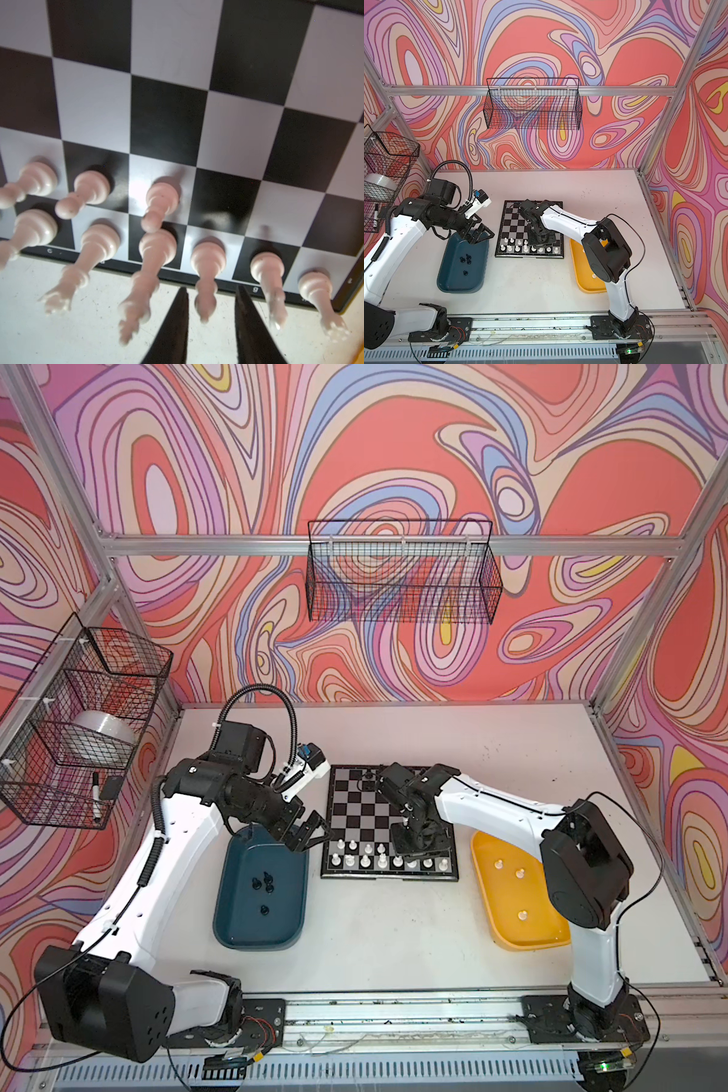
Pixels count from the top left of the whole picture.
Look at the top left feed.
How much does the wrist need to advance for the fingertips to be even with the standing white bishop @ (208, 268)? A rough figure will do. 1 cm
